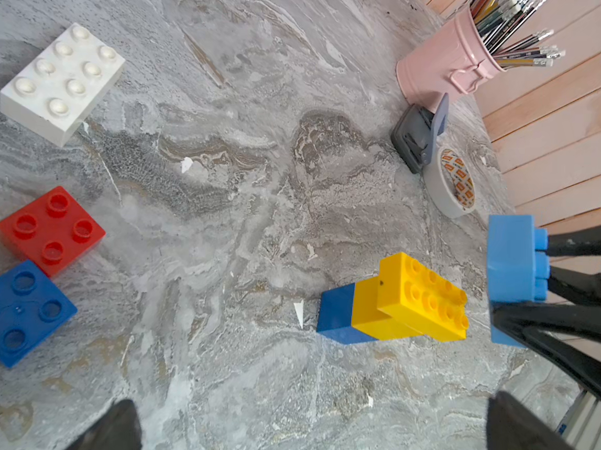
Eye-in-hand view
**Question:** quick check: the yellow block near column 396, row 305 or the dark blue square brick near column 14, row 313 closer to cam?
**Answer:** dark blue square brick

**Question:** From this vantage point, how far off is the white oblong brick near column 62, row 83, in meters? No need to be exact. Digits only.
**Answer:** 0.19

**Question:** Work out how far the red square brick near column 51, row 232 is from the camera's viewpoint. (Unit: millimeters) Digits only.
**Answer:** 171

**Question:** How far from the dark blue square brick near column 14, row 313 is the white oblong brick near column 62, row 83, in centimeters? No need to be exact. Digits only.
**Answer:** 11

